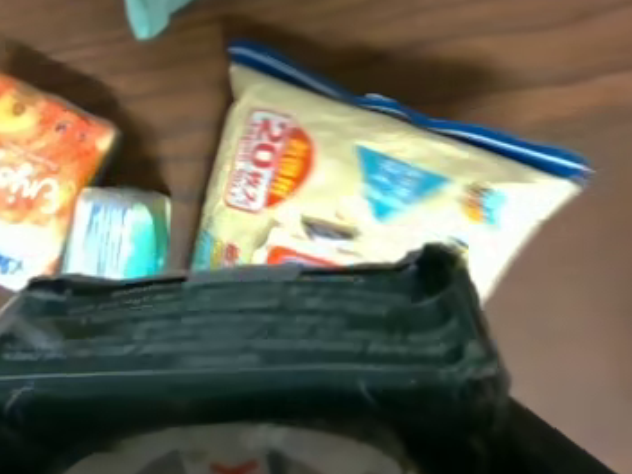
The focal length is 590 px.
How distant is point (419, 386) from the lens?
6.4 centimetres

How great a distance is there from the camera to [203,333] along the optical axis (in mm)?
68

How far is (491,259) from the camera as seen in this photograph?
7.76 inches

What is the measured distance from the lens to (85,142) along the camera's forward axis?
0.202 meters

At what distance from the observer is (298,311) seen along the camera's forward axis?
0.071 m

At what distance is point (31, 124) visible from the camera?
0.198 m

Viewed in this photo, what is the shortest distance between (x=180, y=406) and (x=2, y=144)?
17.2 centimetres

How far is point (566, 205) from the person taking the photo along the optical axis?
0.270 m

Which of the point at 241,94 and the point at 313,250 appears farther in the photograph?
the point at 241,94

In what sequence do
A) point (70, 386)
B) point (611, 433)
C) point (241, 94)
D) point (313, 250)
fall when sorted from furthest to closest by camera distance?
1. point (611, 433)
2. point (241, 94)
3. point (313, 250)
4. point (70, 386)

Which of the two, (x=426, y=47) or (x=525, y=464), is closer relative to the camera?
(x=525, y=464)

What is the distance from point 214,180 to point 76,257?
0.195 feet

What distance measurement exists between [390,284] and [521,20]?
0.717ft

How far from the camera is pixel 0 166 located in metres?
0.196

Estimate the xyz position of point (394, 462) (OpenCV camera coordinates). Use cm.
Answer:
(0.8, 2.5, 6.7)

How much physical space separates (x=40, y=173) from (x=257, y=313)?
162mm

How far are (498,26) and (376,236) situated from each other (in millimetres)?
122

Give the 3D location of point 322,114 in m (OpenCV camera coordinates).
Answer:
(0.002, -0.044, 0.210)

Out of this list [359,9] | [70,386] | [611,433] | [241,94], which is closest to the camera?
[70,386]

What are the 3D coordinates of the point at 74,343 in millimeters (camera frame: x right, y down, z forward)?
(-28, 13, 66)

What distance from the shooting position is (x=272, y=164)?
0.205m

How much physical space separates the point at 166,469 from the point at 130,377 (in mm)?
12
